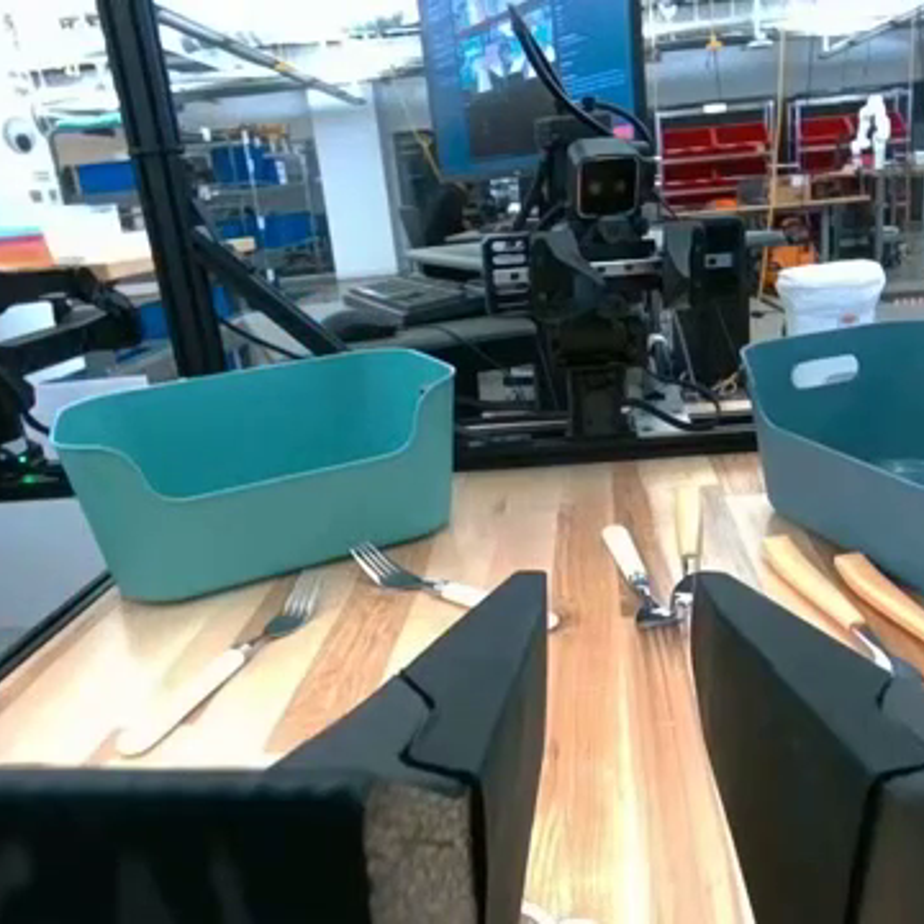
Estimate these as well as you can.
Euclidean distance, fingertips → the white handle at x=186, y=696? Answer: Estimated at 0.426 metres.
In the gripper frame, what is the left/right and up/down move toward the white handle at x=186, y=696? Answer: It's 0.210 metres left and 0.228 metres down.
